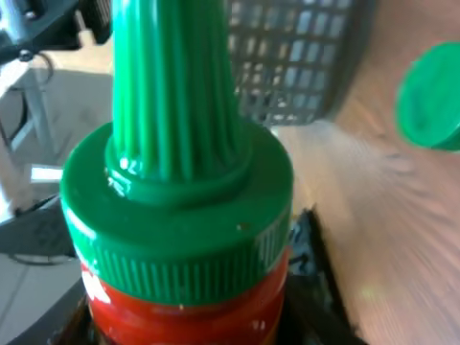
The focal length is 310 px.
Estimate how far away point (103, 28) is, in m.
0.373
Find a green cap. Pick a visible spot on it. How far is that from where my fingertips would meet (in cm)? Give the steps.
Where the fingertips would meet: at (197, 285), depth ≈ 9.5 cm
Green cap: at (451, 97), depth ≈ 17.7 cm
Forward = object depth - fingertip depth = 17.7 - 9.5 = 8.2 cm
Right of the fingertips ≈ 14.6 cm
Down from the fingertips ≈ -7.7 cm
Distance = sqrt(forward^2 + right^2 + down^2) = sqrt(8.2^2 + 14.6^2 + (-7.7)^2) = 18.4 cm
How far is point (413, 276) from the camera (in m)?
0.287
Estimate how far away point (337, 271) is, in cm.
41.3
